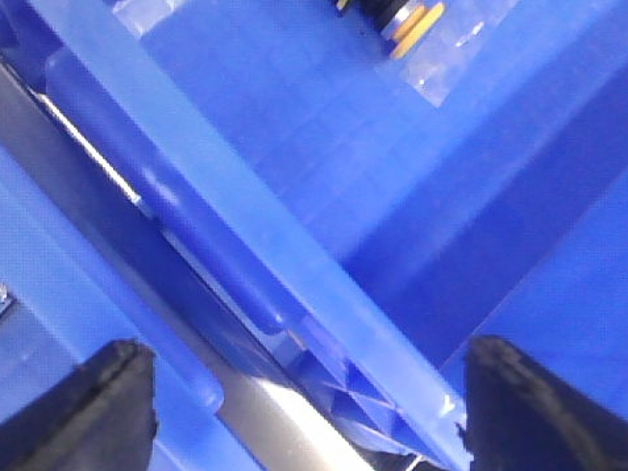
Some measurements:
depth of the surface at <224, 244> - 19 centimeters
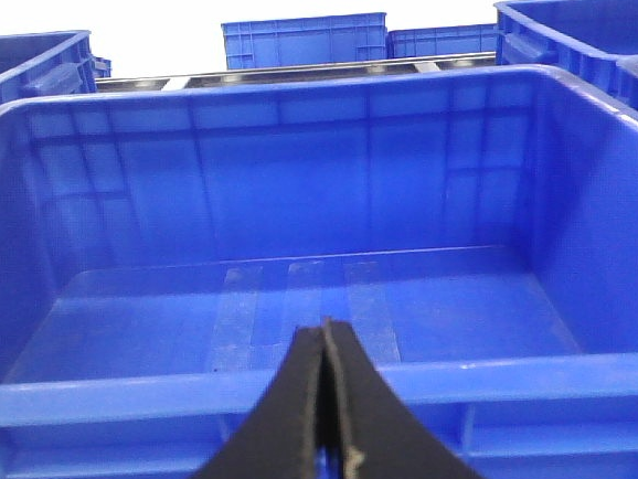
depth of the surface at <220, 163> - 44 centimeters
